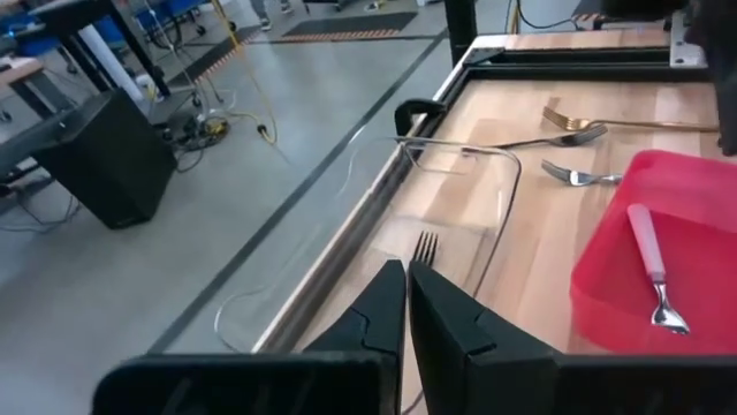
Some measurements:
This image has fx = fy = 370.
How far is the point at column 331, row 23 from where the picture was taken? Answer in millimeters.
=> 3884mm
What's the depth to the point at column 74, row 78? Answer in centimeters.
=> 291.9cm
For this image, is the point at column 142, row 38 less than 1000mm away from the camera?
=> no
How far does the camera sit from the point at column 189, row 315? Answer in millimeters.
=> 1557mm
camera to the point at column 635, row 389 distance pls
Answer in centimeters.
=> 3.5cm
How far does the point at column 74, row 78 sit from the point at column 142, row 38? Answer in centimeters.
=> 63.8cm
